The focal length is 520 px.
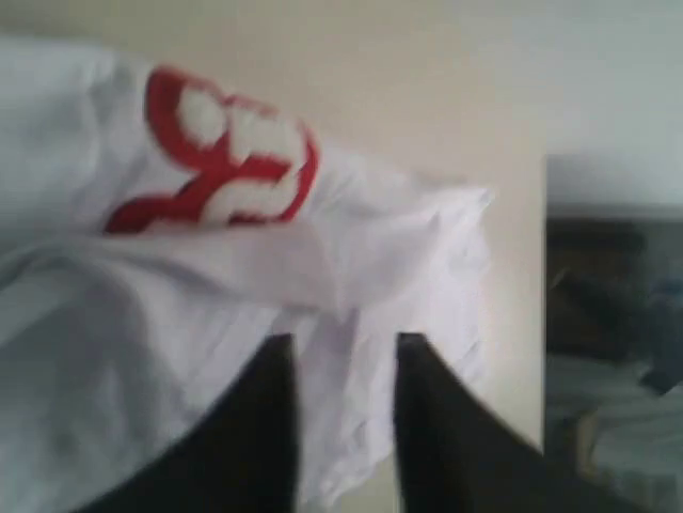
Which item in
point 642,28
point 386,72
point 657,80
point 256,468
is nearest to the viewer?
point 256,468

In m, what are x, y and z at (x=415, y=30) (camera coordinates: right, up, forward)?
(0.066, 0.174, 0.454)

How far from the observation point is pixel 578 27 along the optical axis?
498 mm

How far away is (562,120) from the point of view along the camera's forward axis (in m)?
0.719

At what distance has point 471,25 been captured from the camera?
0.525 metres

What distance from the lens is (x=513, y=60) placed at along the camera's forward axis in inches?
22.95

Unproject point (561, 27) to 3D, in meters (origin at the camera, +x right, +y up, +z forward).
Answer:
(0.211, 0.195, 0.503)

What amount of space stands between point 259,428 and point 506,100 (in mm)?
684

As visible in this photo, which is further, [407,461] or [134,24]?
[134,24]

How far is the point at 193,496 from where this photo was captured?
0.201ft

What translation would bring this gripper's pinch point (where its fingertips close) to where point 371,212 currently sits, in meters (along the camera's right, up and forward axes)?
(0.020, 0.045, 0.222)

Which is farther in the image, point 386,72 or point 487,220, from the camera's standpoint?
point 487,220

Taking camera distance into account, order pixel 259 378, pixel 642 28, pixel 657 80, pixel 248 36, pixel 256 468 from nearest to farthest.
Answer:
pixel 256 468
pixel 259 378
pixel 248 36
pixel 642 28
pixel 657 80

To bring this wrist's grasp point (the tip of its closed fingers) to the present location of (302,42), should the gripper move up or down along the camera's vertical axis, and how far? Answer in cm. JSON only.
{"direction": "up", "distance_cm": 14.3}

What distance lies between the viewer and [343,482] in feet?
1.009

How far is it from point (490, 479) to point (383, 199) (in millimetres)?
302

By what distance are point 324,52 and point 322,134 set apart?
0.169 ft

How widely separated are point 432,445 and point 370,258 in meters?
0.263

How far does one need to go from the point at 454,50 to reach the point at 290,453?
0.512 metres

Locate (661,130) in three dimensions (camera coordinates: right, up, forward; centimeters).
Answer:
(42.4, 13.4, 69.9)

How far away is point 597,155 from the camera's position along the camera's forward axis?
2.720 feet

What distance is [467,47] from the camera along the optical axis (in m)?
0.565

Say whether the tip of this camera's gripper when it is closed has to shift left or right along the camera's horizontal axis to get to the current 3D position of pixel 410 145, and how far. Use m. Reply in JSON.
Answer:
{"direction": "right", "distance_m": 0.058}

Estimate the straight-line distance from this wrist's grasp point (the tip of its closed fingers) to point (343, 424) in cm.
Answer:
20.4

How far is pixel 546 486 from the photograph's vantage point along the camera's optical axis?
0.062m

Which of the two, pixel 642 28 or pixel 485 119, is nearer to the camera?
pixel 642 28

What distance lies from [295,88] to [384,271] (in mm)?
134
